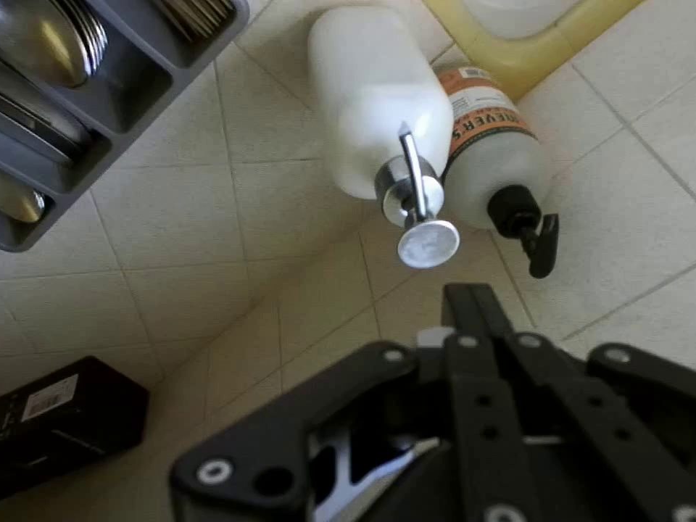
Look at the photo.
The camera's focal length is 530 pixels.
Input: For the log: distance between the labelled bottle at pixel (494, 148) and the white pump bottle at pixel (381, 106)? Measure in centimeters. No need to be exact. Answer in a sentence.
Output: In the real scene, the labelled bottle at pixel (494, 148) and the white pump bottle at pixel (381, 106) are separated by 9 cm, point to point.
Input: Taking depth into account, what's the distance between the surface at (595, 330) and the cutlery tray at pixel (117, 135)? Measure in centimeters. No need to be exact. Answer in a sentence.
Output: The surface at (595, 330) and the cutlery tray at pixel (117, 135) are 31 cm apart.
Input: Estimate the distance between the camera and the labelled bottle at pixel (494, 148). Measure in centimeters. No need to be exact. Answer in a sentence.
Output: The labelled bottle at pixel (494, 148) lies at roughly 31 cm from the camera.
Input: Estimate the real-world distance between the surface at (141, 151) and the surface at (646, 258). Measure in centimeters. No need to be exact. Answer in a sentence.
Output: A straight line from the surface at (141, 151) to the surface at (646, 258) would be 34 cm long.
